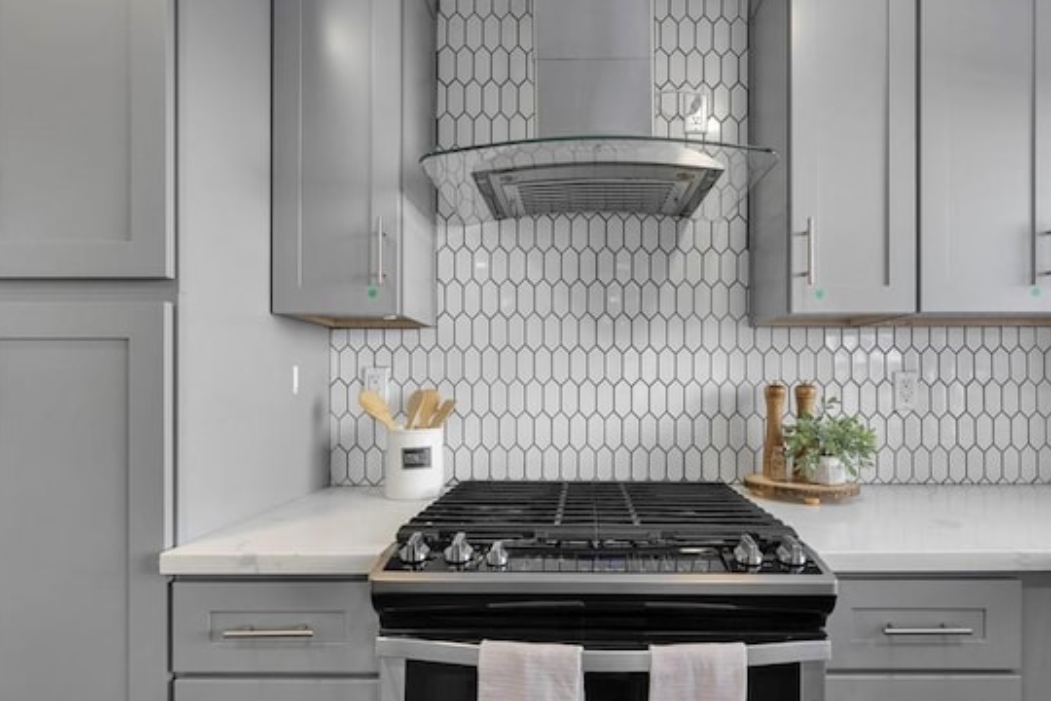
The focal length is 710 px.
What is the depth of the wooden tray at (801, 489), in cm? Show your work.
Edge pixels: (742, 486), (857, 495)
True size parallel to the image plane ≈ 31.6 cm
Size in the image = √((857 - 742)² + (495 - 486)²) = 115 px
Distance from the camera = focal length × true size / size in the image = 710 × 31.6 / 115 = 195.1 cm
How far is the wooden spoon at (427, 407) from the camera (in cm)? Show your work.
Edge pixels: (432, 388), (423, 427)
True size parallel to the image plane ≈ 11.5 cm
Size in the image = √((432 - 423)² + (427 - 388)²) = 40 px
Distance from the camera = focal length × true size / size in the image = 710 × 11.5 / 40 = 204.1 cm
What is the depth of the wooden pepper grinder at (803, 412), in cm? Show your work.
Edge pixels: (805, 381), (803, 479)
True size parallel to the image plane ≈ 28.5 cm
Size in the image = √((805 - 803)² + (479 - 381)²) = 98 px
Distance from the camera = focal length × true size / size in the image = 710 × 28.5 / 98 = 206.5 cm
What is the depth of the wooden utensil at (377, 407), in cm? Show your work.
Edge pixels: (360, 392), (398, 428)
True size parallel to the image plane ≈ 15.0 cm
Size in the image = √((398 - 360)² + (428 - 392)²) = 52 px
Distance from the camera = focal length × true size / size in the image = 710 × 15.0 / 52 = 204.8 cm
